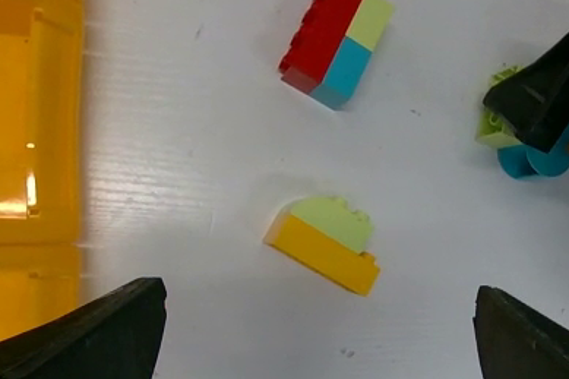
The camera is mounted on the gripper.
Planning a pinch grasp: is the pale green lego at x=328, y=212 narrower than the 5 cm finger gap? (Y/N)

Y

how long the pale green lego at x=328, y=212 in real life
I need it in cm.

4.4

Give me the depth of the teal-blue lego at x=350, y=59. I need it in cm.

33.0

